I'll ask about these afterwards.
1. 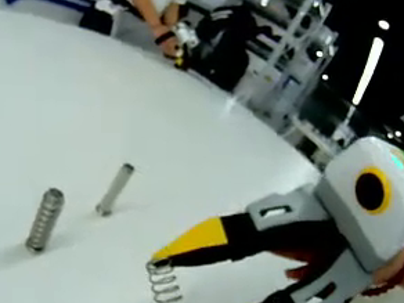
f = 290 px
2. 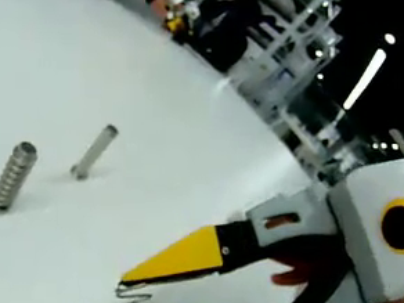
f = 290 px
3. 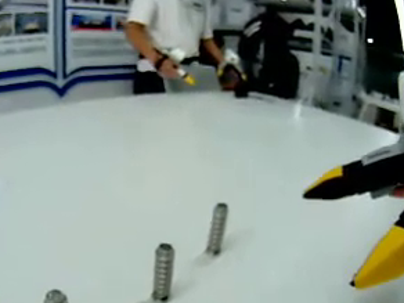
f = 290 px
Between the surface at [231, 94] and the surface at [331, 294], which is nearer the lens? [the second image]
The surface at [331, 294]

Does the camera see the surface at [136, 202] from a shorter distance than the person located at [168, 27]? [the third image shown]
Yes

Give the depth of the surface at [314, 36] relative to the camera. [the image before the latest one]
About 290.0 centimetres

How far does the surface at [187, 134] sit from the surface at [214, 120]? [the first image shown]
About 27.9 centimetres

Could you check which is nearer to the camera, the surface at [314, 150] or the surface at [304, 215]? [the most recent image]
The surface at [304, 215]

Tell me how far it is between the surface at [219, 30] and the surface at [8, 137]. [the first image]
About 231.1 centimetres

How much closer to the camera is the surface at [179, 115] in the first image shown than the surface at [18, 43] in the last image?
100.5 centimetres

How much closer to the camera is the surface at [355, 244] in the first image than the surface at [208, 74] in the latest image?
152.2 centimetres

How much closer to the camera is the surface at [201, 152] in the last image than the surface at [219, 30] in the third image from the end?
170.8 centimetres

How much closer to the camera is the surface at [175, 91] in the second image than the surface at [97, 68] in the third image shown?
161.7 centimetres

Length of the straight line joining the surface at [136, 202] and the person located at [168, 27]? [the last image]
About 128.5 centimetres

